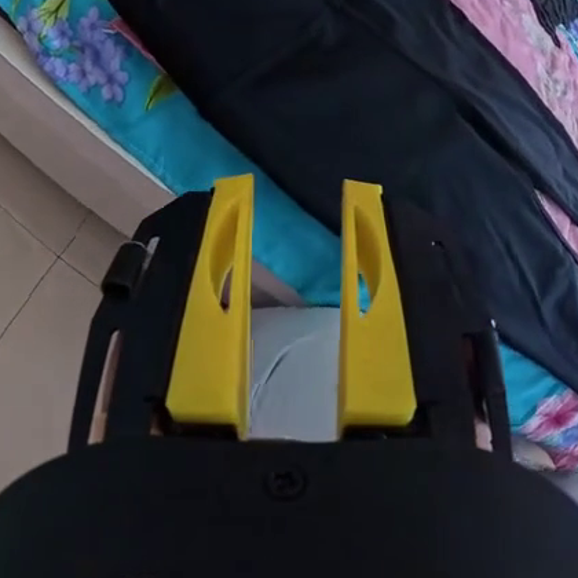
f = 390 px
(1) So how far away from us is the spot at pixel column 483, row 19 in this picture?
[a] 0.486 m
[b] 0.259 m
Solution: [a]
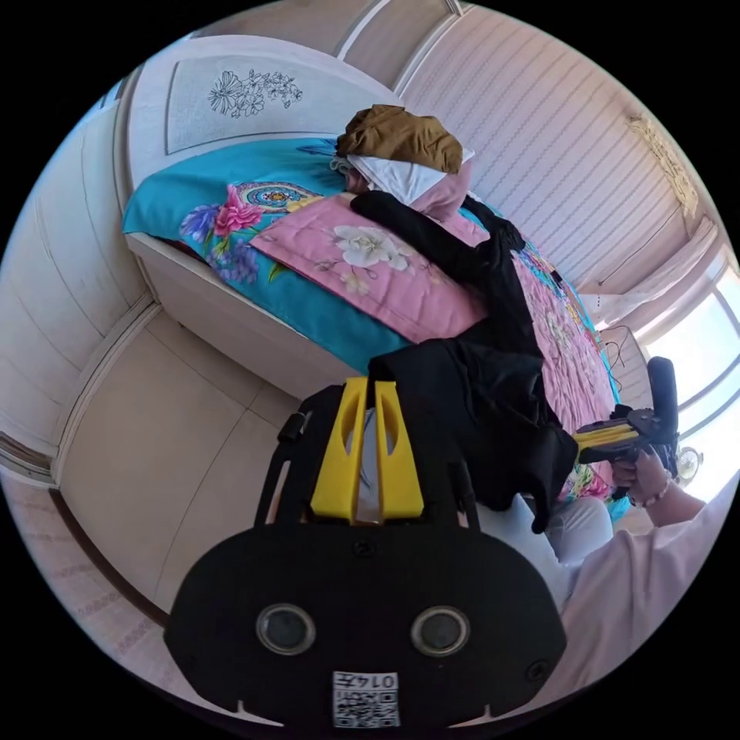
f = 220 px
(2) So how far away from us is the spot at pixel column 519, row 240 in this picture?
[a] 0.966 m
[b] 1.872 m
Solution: [a]
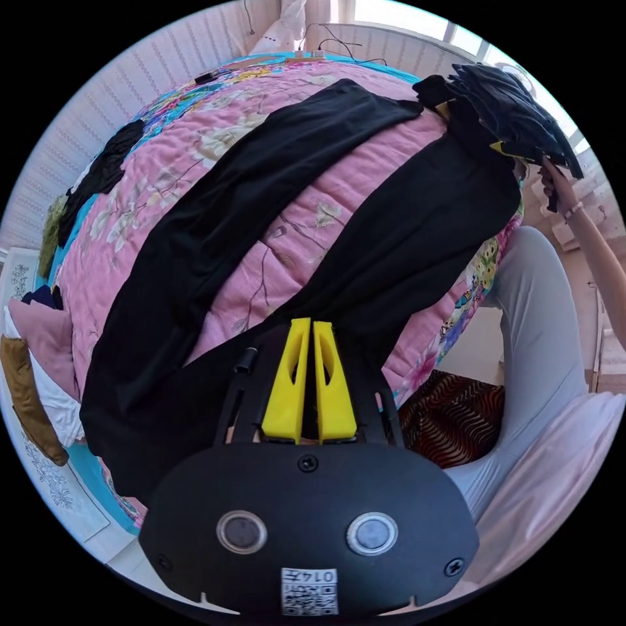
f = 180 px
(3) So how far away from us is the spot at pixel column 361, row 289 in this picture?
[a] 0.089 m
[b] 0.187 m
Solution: [b]
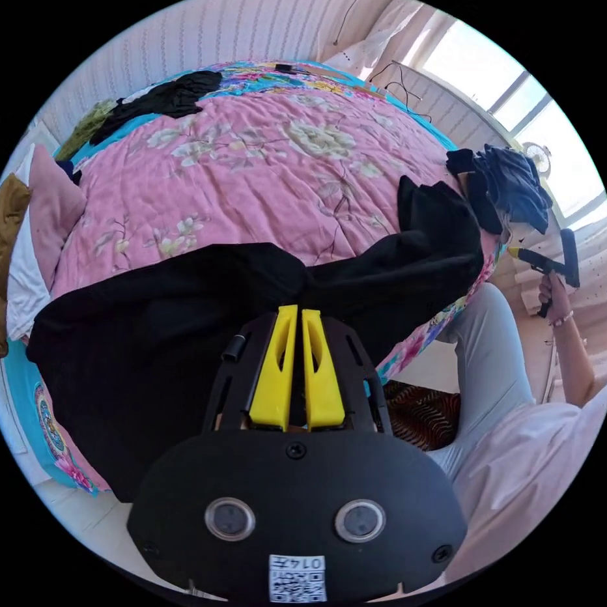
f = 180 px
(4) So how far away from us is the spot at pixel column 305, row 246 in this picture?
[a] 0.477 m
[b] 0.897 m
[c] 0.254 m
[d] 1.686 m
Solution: [c]
